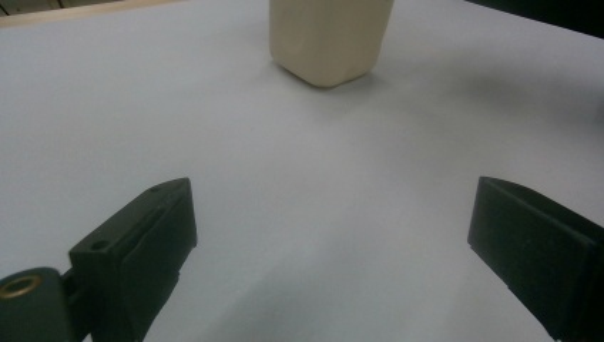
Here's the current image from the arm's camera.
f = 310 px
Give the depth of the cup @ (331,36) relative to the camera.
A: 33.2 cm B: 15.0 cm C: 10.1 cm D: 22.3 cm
D
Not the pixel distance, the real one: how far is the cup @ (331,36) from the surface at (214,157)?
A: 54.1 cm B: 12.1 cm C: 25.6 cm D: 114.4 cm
B
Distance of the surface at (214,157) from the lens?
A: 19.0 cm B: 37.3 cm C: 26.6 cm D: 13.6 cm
A
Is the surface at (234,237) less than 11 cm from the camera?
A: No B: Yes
A
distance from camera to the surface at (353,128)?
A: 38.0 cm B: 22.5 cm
B
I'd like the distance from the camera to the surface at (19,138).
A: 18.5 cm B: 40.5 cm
A
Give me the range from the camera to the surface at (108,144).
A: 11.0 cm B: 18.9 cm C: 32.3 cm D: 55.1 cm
B
